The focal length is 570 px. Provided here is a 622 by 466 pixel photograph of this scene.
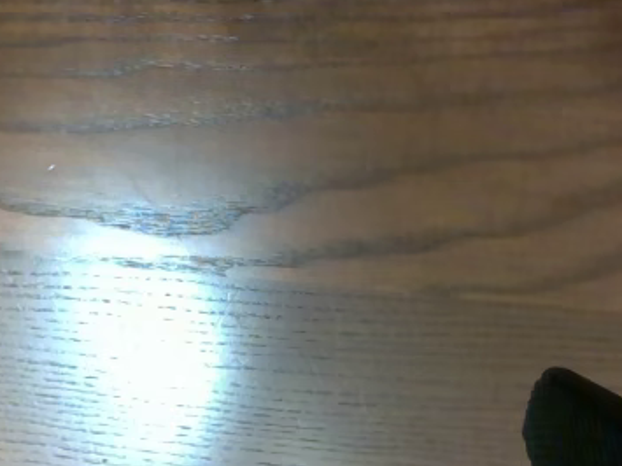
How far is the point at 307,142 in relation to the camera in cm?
18.2

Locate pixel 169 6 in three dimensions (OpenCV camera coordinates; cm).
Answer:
(-4.3, -6.9, 16.7)

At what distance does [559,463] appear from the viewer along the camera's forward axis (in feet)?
0.289

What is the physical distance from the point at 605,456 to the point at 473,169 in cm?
11.7

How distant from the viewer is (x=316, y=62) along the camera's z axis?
173 mm

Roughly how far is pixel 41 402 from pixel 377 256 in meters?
0.146

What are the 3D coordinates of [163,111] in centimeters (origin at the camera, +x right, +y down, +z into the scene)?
(-4.8, -3.9, 17.8)

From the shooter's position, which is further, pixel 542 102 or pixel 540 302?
pixel 540 302

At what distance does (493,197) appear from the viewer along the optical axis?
0.615ft

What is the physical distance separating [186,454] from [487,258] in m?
0.137

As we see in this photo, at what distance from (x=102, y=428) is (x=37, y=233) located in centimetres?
8.6

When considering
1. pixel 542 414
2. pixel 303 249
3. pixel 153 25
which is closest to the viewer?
pixel 542 414

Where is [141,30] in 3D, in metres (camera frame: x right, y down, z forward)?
(-0.053, -0.063, 0.169)

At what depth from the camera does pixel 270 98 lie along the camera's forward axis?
0.580 ft

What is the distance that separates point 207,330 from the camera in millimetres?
206

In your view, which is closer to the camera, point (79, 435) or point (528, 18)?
point (528, 18)

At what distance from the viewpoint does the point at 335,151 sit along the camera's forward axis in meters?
0.182

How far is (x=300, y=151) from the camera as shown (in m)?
0.182

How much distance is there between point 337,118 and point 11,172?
0.372 feet

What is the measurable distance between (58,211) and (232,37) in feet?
0.281

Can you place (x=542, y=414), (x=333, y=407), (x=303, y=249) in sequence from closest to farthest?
(x=542, y=414)
(x=303, y=249)
(x=333, y=407)

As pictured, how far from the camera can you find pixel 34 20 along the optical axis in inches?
6.59

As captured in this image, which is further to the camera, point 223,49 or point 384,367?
point 384,367
